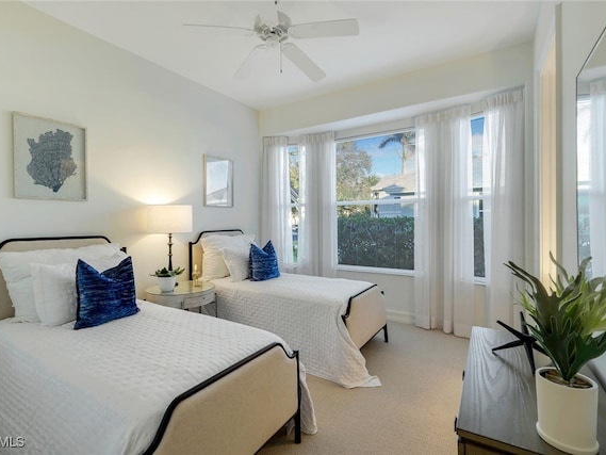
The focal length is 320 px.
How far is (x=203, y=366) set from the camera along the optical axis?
140cm

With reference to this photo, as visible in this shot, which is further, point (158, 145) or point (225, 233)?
point (225, 233)

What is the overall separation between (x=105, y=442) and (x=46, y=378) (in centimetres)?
51

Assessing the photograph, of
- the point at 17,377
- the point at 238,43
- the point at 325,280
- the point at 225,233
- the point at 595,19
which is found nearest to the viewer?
the point at 595,19

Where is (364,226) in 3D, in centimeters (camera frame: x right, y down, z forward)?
(82, -1, 425)

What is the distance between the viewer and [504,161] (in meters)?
3.11

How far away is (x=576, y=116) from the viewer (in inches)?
54.4

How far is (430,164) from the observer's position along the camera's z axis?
11.8 ft

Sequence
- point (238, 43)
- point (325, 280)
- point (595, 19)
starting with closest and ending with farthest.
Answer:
point (595, 19) → point (238, 43) → point (325, 280)

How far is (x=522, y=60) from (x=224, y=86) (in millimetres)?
3015

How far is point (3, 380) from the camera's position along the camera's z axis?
155 centimetres

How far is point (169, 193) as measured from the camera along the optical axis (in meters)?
3.26

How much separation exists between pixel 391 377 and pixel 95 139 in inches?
124

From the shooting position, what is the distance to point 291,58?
2.39 meters

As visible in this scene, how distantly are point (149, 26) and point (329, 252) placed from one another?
3.08 m

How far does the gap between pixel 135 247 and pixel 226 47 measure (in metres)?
2.03

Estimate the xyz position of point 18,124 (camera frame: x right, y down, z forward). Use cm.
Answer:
(-201, -73, 215)

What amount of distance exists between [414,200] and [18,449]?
3.79 meters

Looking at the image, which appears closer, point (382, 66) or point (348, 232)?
point (382, 66)

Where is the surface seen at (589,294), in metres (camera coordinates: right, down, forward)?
(0.83, 0.19, 0.94)

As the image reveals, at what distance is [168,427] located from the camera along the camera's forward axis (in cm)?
110

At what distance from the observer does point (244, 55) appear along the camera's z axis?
2982 mm
